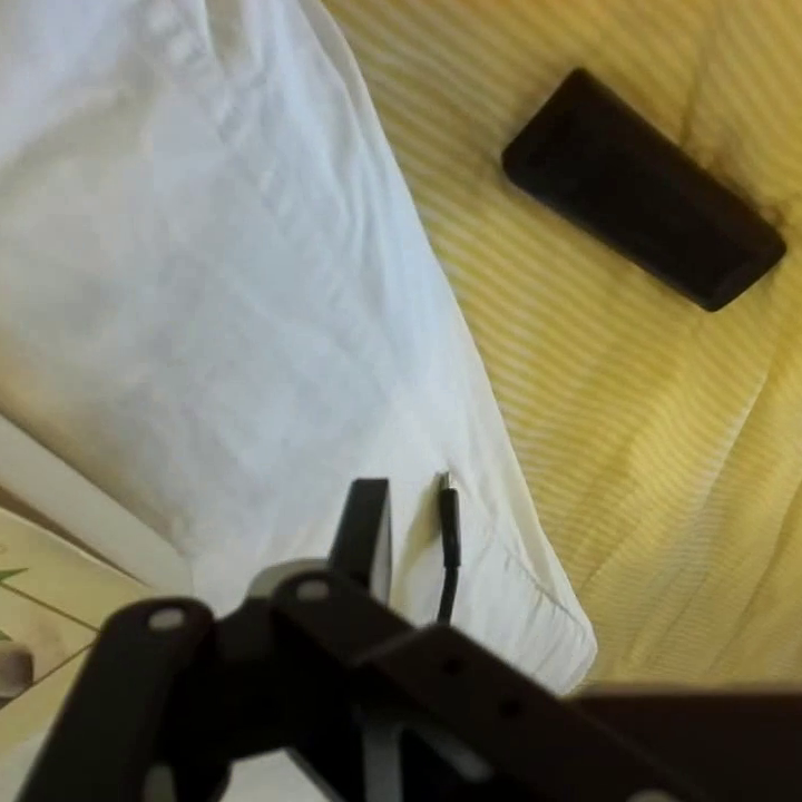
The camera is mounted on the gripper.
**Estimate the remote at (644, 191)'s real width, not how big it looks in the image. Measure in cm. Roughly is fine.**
Somewhere near 5 cm.

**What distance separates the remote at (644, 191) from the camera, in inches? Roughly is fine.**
Depth: 15 in.

